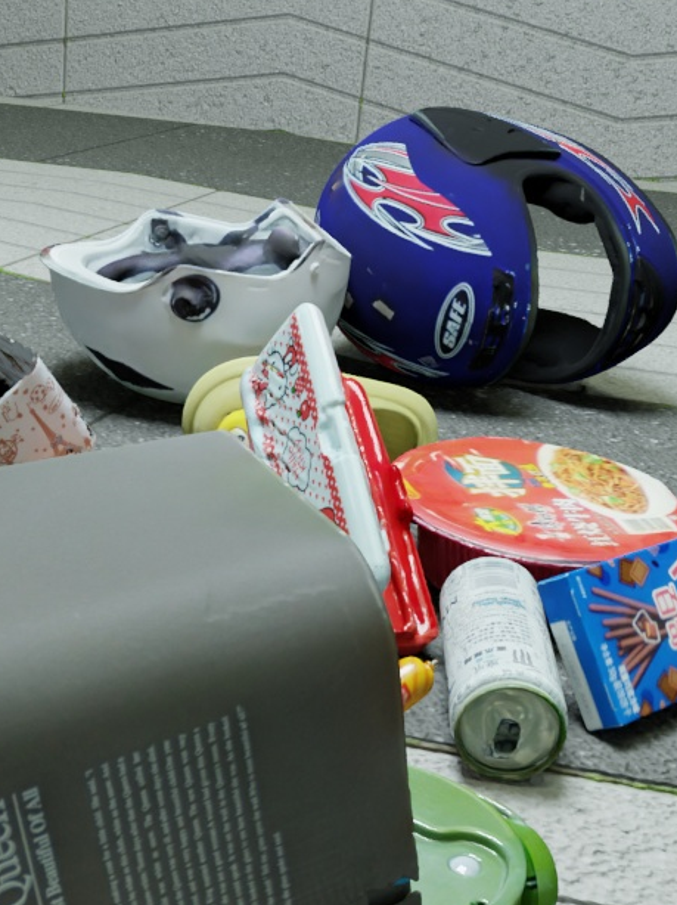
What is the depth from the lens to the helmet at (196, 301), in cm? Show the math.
Edges: (76, 342), (343, 246)
Physical span across the line of sight ≈ 24.3 cm
Apparent span = √((343 - 76)² + (342 - 246)²) = 284 px
Focal length ≈ 1350 px
Distance from the camera = focal length × physical span / apparent span = 1350 × 24.3 / 284 = 115.5 cm
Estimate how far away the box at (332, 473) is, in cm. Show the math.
Edges: (265, 346), (431, 641)
Physical span across the line of sight ≈ 19.7 cm
Apparent span = √((431 - 265)² + (641 - 346)²) = 338 px
Distance from the camera = focal length × physical span / apparent span = 1350 × 19.7 / 338 = 78.7 cm
